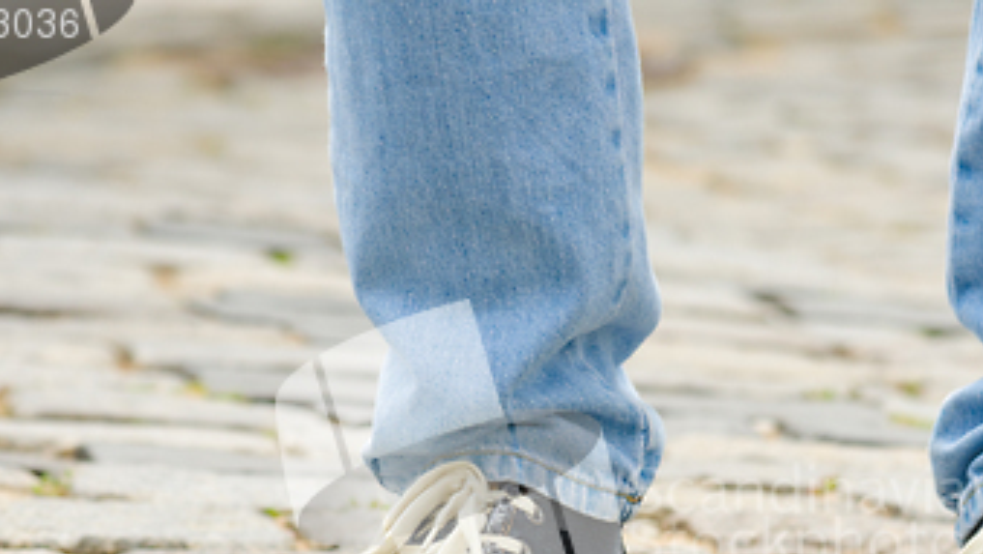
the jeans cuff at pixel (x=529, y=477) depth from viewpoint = 101 centimetres
